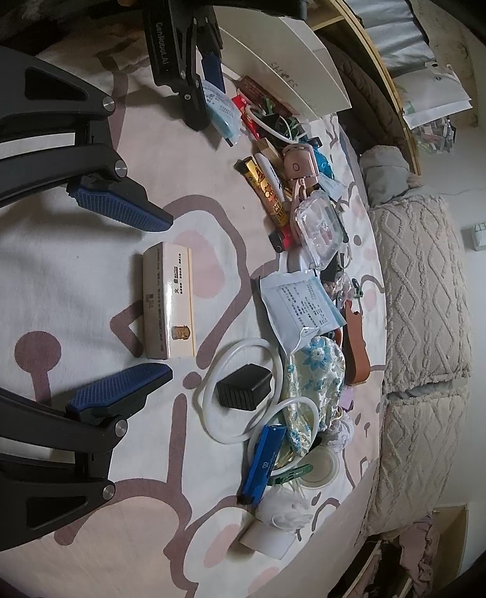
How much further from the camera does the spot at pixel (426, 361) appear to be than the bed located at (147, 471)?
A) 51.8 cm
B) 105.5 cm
A

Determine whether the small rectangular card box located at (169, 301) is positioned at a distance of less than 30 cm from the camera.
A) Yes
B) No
A

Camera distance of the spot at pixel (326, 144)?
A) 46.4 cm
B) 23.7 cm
A

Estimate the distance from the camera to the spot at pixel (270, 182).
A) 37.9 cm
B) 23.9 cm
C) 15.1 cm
B

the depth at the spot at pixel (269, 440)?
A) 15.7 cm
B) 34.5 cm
A

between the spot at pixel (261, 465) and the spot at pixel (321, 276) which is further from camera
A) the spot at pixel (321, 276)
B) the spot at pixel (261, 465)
A

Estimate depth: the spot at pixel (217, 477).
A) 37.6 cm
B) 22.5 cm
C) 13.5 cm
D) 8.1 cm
C

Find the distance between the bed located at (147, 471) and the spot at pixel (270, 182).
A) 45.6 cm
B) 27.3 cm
B

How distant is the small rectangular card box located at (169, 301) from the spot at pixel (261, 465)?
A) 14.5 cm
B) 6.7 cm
A

